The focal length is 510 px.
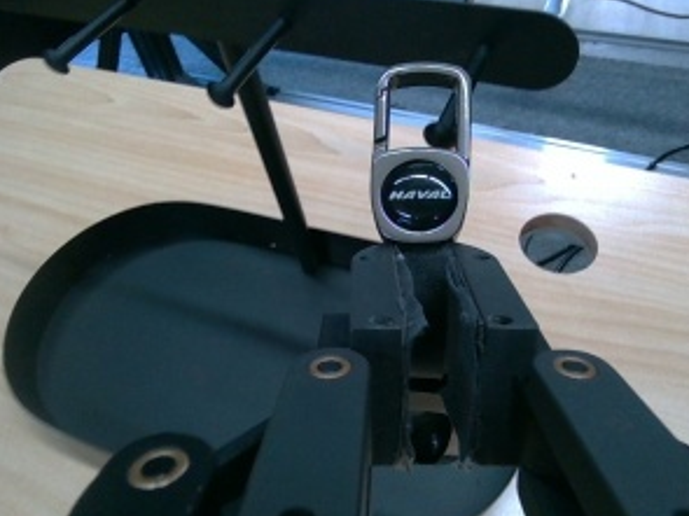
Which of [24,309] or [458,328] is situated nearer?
[458,328]

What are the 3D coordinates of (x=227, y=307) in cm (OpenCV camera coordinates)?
(-7.2, 3.1, 32.2)

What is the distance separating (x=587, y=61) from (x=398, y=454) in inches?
67.91

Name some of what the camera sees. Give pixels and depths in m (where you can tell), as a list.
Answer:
- shiny silver key ring (419,152)
- black peg rack (281,12): 0.163 m

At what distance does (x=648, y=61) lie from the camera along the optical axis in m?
1.478

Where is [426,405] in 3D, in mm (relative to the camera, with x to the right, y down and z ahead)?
(17, 30, 104)

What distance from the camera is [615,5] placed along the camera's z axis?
5.482ft

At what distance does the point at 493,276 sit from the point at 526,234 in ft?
0.869

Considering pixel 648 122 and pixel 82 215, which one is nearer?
pixel 82 215

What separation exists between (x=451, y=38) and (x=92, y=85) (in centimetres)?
44.9

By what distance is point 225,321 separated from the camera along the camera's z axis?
316mm

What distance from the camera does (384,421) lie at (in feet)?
0.266

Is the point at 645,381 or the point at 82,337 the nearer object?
the point at 645,381

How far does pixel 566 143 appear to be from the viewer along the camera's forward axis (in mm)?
1320

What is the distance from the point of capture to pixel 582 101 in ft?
4.621

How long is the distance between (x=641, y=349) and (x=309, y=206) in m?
0.231

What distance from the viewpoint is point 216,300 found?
32.6 centimetres

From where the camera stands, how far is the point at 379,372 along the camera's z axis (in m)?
0.079
